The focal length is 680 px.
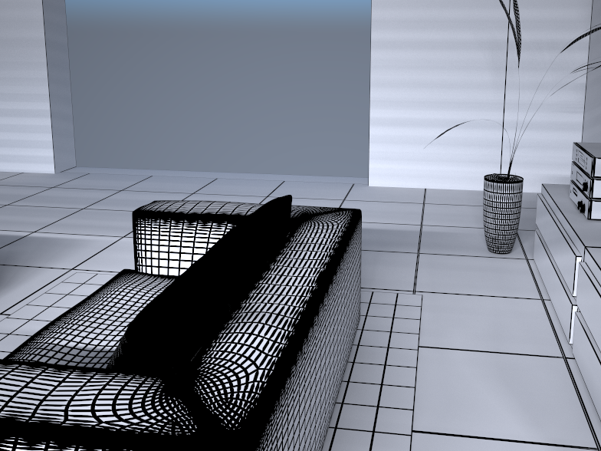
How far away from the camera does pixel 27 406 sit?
51.0 inches

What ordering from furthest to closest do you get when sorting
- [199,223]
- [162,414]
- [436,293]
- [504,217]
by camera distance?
[504,217] > [436,293] > [199,223] > [162,414]

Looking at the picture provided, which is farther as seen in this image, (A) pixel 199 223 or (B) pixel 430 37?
(B) pixel 430 37

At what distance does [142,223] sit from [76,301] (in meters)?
0.80

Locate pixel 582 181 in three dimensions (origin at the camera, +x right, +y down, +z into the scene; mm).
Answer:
(1257, -196, 2963)

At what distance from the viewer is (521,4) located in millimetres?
4986

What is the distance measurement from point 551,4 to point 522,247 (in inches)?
83.6

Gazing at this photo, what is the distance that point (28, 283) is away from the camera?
11.4ft

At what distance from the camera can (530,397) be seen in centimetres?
236

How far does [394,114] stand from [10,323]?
134 inches

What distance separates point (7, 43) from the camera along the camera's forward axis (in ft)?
19.4

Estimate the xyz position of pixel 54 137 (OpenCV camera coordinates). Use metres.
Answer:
(-2.20, -0.79, 6.11)

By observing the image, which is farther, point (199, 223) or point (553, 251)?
point (553, 251)

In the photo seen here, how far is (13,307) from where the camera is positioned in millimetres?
3184

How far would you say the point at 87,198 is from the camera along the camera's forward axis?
17.2 ft

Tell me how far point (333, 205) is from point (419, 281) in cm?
164

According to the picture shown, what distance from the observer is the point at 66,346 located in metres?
2.08

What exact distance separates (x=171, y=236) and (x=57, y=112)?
4004 mm

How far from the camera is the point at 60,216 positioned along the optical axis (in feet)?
15.5

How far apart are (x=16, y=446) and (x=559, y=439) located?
159cm

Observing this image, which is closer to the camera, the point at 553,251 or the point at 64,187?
the point at 553,251

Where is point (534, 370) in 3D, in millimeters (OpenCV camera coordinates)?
(876, 538, 2544)

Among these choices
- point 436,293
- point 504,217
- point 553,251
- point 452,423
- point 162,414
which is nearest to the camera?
point 162,414
